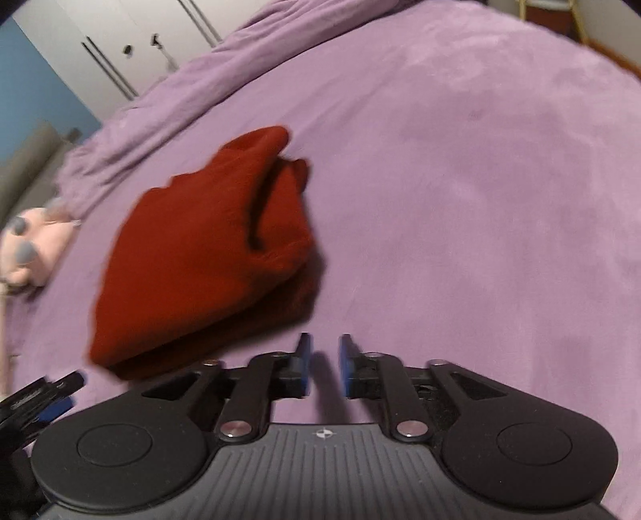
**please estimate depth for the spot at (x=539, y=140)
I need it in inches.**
6.9

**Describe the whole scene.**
A black and grey two-jawed gripper is held over a bed with a plain lilac cover, with a folded rust-red cloth lying in front of it. A pale pink soft toy sits at the left edge. White cabinet doors and part of a blue wall are visible in the background.

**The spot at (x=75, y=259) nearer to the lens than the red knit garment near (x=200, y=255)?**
No

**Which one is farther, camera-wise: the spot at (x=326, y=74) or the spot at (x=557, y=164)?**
spot at (x=326, y=74)

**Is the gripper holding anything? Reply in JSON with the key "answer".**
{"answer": "no"}

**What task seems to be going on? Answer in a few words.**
Folding or picking up cloth

